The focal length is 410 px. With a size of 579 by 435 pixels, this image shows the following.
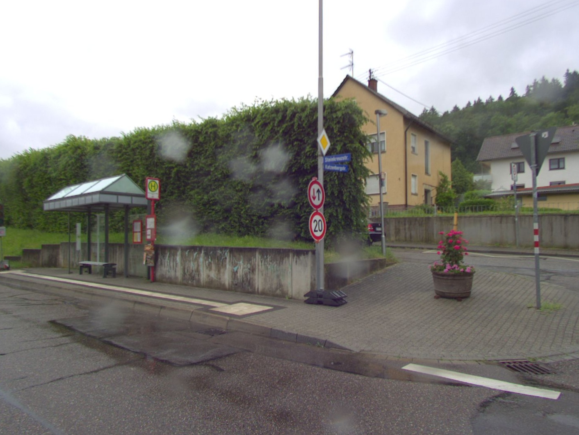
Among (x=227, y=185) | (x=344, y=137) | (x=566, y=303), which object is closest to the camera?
(x=566, y=303)

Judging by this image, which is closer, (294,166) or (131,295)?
(131,295)

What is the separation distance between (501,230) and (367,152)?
8.48 meters

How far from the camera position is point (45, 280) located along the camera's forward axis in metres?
13.1

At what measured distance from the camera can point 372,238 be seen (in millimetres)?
10640

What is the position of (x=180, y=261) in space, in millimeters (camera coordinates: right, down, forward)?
(-3023, 1197, 11240)

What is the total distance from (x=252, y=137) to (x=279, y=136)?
1.36 metres

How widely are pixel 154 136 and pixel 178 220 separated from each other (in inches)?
125

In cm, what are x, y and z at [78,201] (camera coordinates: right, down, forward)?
(-648, -47, 1240)

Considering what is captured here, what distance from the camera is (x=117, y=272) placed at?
1435 cm

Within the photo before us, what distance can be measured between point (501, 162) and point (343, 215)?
52139 mm

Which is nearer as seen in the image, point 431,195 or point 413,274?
point 413,274

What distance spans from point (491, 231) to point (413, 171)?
1221 cm

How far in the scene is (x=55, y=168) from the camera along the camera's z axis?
19905mm

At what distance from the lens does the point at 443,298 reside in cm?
791

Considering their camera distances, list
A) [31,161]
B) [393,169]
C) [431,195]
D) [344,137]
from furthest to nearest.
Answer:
[431,195]
[393,169]
[31,161]
[344,137]

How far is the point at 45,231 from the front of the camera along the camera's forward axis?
861 inches

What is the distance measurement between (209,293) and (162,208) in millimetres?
7444

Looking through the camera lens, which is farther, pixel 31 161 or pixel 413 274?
pixel 31 161

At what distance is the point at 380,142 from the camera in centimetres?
1104

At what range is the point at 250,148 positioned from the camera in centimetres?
1223

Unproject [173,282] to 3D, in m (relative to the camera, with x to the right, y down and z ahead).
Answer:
(-3.28, 1.79, 11.46)

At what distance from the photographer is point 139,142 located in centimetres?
1572
